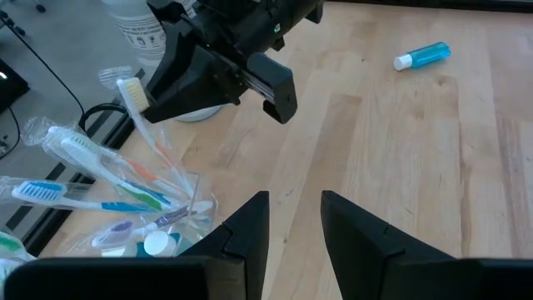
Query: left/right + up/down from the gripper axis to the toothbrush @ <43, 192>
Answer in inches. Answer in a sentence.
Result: The sideways and vertical offset from the gripper's axis to the toothbrush @ <43, 192> is 7.5in to the left and 1.9in down.
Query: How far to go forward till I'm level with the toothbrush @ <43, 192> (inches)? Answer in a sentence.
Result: The gripper's remaining advance to be level with the toothbrush @ <43, 192> is 3.6in.
